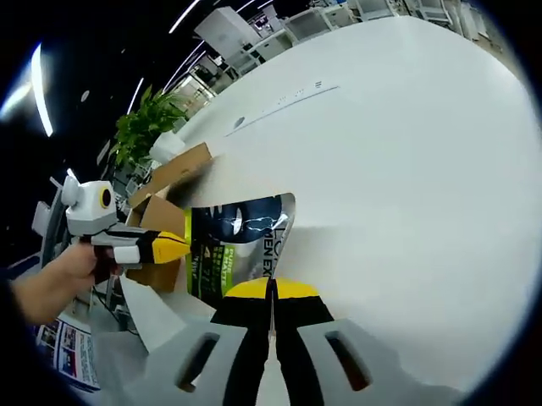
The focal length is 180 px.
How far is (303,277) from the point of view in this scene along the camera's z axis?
0.14 m

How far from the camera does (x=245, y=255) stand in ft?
0.50

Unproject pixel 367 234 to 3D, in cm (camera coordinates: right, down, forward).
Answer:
(7.5, 2.8, 12.5)

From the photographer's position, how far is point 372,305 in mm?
96

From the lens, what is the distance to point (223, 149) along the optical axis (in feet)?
1.25

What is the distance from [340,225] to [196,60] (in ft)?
20.84

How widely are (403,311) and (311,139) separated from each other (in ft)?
0.69

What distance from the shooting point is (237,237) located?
166 mm

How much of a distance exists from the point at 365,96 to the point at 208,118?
0.67 meters

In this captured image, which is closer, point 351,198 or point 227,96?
point 351,198

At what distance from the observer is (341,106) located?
0.693 feet

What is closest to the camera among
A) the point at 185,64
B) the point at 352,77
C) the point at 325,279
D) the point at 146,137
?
the point at 325,279

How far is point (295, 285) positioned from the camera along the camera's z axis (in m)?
0.10

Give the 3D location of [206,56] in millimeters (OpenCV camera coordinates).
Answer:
(-2058, -4492, 3928)

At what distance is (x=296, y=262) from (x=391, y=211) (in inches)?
3.64

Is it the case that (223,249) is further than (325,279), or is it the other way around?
(223,249)

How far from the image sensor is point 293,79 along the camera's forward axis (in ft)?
1.18

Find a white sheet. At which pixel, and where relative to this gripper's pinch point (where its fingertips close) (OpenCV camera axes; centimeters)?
(152, 317), offset (-28.2, 21.0, 13.8)

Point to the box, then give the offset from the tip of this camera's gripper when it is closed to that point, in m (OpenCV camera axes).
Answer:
[163,218], offset (-0.200, -0.023, 0.139)
